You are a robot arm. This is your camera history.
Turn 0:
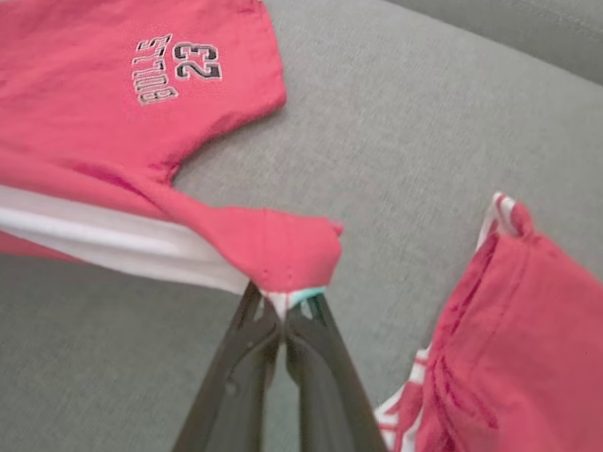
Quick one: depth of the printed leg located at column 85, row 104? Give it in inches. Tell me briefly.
10.3 inches.

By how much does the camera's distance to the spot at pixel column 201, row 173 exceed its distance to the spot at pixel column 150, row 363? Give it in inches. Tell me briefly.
Close to 1.7 inches.

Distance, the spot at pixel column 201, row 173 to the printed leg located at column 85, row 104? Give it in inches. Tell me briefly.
Around 3.8 inches, point to point.

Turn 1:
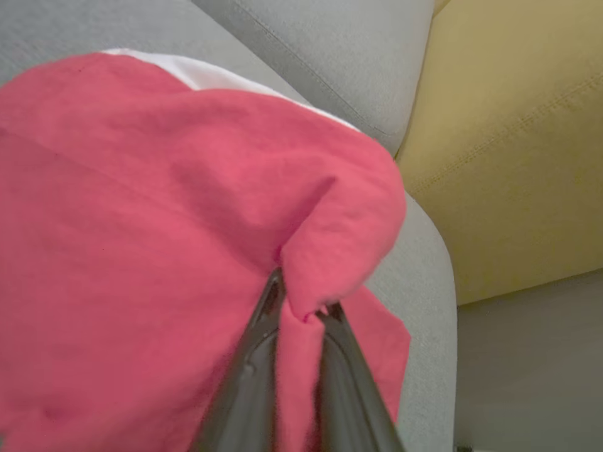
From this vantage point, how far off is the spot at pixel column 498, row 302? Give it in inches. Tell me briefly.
The camera is 22.7 inches from the spot at pixel column 498, row 302.

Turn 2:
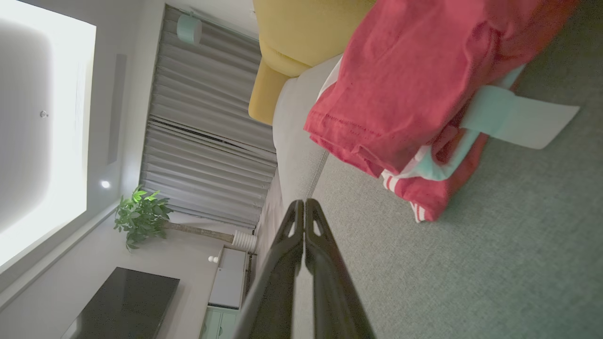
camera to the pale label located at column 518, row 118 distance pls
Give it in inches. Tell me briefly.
Roughly 5.0 inches.

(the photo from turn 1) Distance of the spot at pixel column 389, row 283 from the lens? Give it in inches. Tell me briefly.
Around 11.5 inches.

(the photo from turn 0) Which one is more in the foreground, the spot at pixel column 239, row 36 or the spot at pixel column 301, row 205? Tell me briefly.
The spot at pixel column 301, row 205, I think.

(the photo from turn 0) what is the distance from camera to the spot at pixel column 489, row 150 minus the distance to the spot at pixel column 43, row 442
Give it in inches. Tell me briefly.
The spot at pixel column 489, row 150 is farther by 3.3 inches.

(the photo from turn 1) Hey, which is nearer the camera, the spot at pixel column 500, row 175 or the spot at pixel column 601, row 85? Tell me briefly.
The spot at pixel column 601, row 85 is closest.

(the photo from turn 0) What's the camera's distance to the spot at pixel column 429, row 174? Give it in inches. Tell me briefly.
Somewhere near 10.5 inches.

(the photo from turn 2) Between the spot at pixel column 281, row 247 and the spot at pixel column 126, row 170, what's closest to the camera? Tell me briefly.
The nearer one is the spot at pixel column 281, row 247.

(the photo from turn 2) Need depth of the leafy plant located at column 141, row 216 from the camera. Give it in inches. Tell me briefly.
It's roughly 118.6 inches from the lens.

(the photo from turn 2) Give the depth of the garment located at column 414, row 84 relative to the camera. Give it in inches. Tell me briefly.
5.1 inches, roughly.

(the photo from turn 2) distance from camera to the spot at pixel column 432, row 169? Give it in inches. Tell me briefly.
Maybe 5.6 inches.

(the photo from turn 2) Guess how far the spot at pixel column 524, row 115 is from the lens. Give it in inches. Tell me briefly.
Roughly 4.9 inches from the viewpoint.

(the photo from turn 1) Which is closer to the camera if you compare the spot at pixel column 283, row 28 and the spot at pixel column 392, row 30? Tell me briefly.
The spot at pixel column 283, row 28 is closer.

